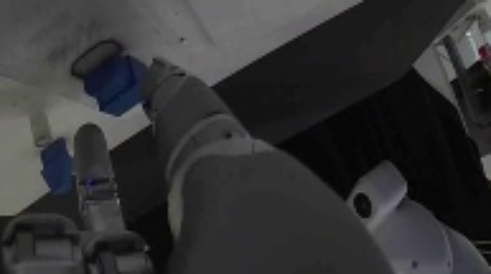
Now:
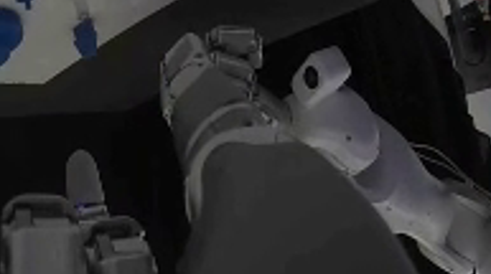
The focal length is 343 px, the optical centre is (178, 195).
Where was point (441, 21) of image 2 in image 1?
[448, 87]
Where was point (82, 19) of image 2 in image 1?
[47, 140]
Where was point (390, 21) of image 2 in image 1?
[399, 98]
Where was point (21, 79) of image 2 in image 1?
out of view
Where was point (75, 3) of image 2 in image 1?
[30, 121]
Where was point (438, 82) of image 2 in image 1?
[452, 152]
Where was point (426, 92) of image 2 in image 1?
[442, 166]
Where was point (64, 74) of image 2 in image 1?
[42, 204]
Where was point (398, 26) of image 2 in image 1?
[407, 102]
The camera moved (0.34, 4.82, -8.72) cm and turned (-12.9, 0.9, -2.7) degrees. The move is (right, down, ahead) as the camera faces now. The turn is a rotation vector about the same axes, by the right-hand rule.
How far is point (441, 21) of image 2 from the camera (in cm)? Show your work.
Same point in image 1: (448, 87)
Lens distortion: too large to triangulate
Estimated depth ≈ 118.3 cm
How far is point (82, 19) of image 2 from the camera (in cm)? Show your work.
Same point in image 1: (47, 140)
Lens distortion: too large to triangulate
Estimated depth ≈ 27.4 cm
